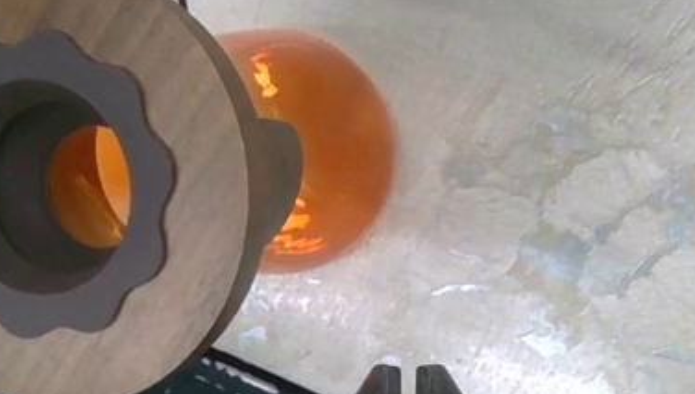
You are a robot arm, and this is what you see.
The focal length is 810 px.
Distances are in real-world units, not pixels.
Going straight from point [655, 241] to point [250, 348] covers 0.16 metres.
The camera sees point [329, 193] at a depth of 0.29 metres.
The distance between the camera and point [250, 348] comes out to 0.33 metres.
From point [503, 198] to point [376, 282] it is 0.06 metres.
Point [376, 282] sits 0.31 metres from the camera.
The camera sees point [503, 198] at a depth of 0.29 metres.
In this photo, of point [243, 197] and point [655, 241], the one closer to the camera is point [243, 197].
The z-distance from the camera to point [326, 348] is 0.32 metres.
